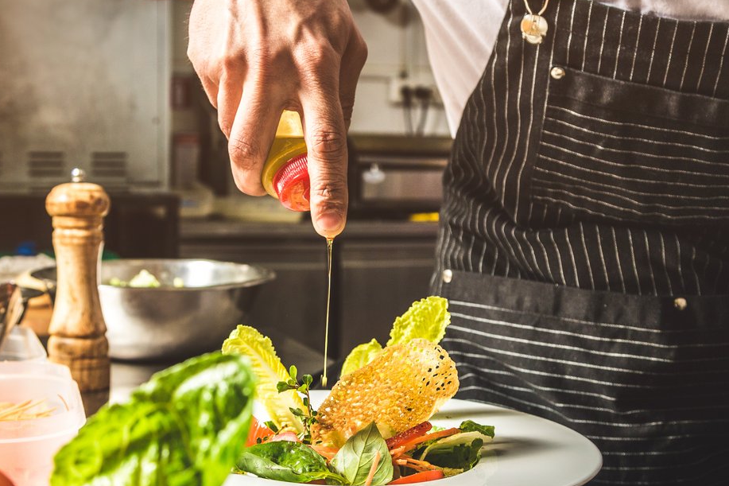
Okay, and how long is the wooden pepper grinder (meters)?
0.23 m.

